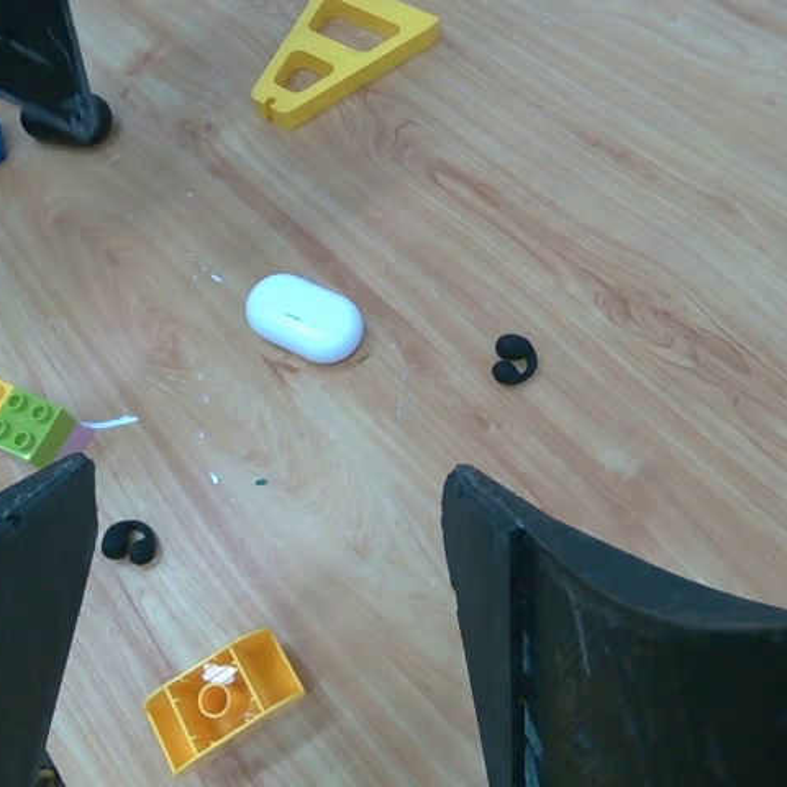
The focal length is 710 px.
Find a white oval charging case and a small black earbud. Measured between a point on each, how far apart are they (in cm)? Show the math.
White oval charging case: at (305, 318), depth ~ 37.2 cm
Small black earbud: at (514, 345), depth ~ 36.3 cm
Offset across the image ~ 10.8 cm
Depth offset = 37.2 - 36.3 = 0.9 cm
Total distance = sqrt(offset across the image**2 + depth offset**2) = sqrt(10.8**2 + 0.9**2) = 10.8 cm
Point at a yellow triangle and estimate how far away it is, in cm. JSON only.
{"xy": [345, 66], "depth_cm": 46.2}
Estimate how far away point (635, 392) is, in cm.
35.3
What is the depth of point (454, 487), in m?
0.135
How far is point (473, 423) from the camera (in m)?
0.359
